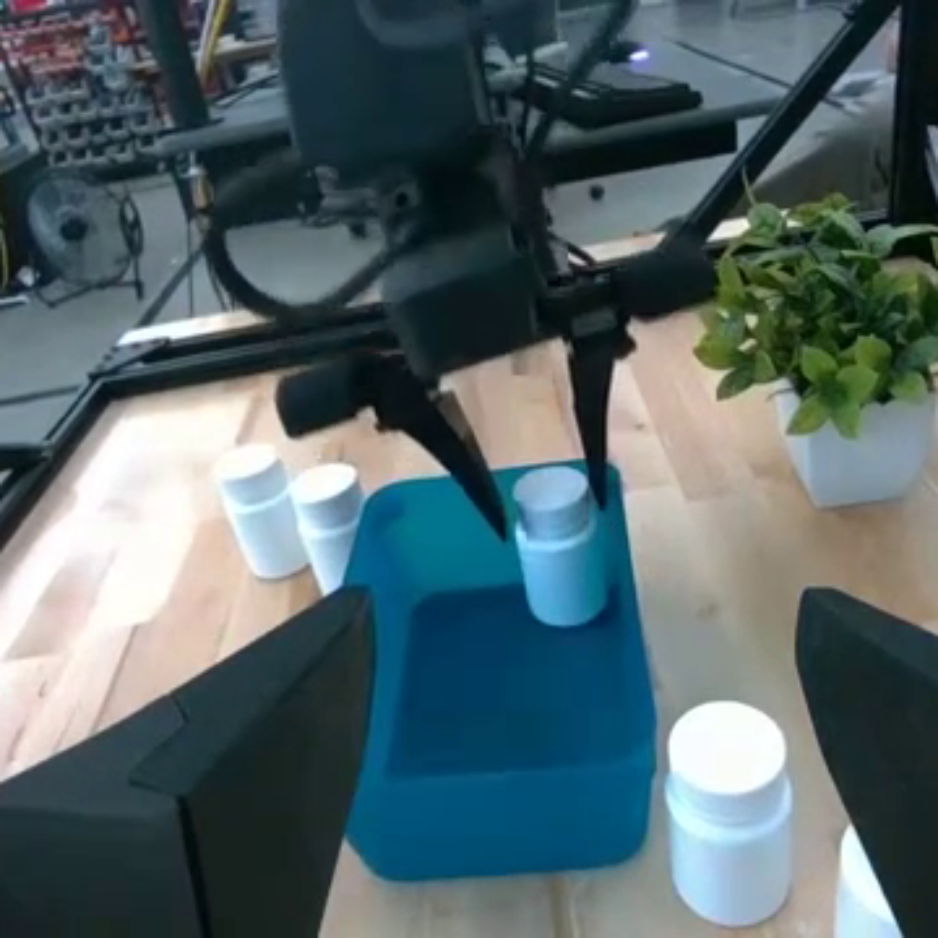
Measured against the cap located at [548, 493], the bottle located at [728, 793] falls to the right in the image.
the depth move for the bottle to reach the cap located at [548, 493], relative to the camera, is farther
Toward the bottle, the cap located at [548, 493] must move in the image in this vertical direction: down.
